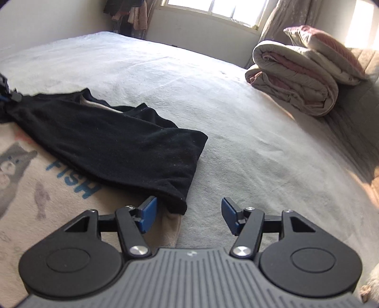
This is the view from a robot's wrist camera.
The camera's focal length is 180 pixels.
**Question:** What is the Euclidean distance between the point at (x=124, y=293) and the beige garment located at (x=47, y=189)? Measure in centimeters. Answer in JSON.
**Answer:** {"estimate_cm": 17.8}

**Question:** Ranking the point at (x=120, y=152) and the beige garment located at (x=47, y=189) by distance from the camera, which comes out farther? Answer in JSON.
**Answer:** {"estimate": "point at (x=120, y=152)"}

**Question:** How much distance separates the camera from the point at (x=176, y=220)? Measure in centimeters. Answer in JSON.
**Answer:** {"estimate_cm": 16.4}

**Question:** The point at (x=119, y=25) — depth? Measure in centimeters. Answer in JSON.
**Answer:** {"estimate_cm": 188.4}

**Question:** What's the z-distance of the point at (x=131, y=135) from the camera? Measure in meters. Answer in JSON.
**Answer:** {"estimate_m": 0.244}

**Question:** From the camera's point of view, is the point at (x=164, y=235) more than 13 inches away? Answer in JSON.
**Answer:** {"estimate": false}

